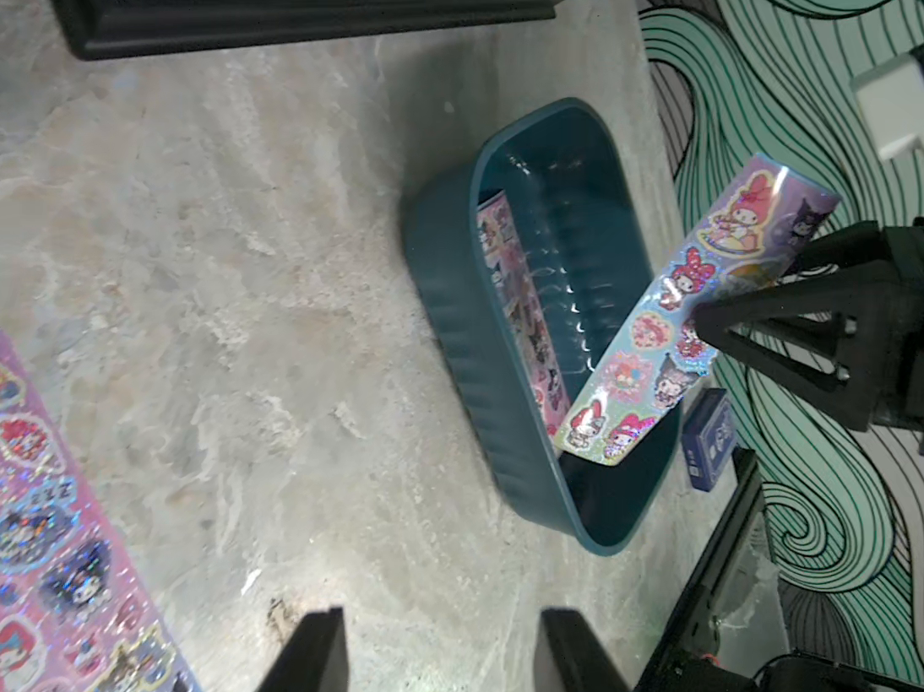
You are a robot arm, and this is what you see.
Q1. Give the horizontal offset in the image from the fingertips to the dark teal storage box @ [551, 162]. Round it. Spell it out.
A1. right: eight centimetres

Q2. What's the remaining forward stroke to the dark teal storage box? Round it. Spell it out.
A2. thirty-three centimetres

